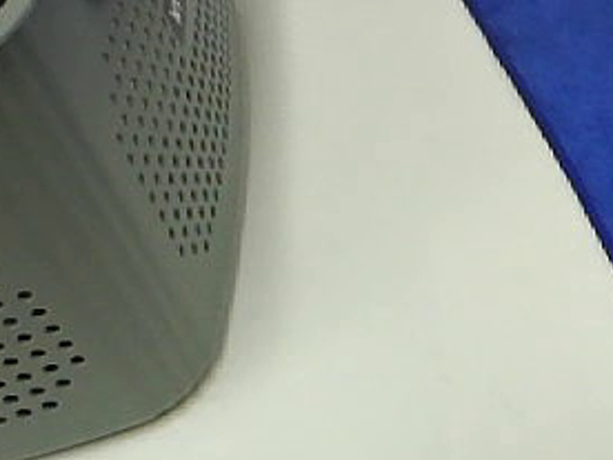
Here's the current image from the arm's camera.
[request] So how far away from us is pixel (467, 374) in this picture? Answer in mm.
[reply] 442 millimetres.
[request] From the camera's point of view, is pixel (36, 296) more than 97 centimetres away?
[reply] No.
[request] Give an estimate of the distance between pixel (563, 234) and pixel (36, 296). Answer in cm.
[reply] 22.1 centimetres.
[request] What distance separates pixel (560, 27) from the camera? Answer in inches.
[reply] 22.4 inches.
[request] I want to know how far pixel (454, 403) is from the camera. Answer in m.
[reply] 0.434 metres.
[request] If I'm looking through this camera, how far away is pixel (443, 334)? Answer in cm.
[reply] 46.0 centimetres.
